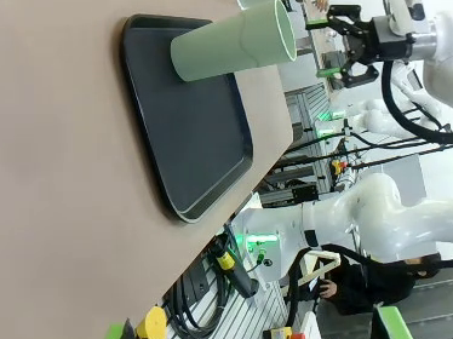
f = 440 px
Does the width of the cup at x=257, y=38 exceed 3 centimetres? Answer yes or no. yes
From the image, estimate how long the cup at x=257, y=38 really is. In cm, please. 16.2
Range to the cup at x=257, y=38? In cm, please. 51.8
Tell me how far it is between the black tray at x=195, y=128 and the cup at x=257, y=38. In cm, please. 16.8
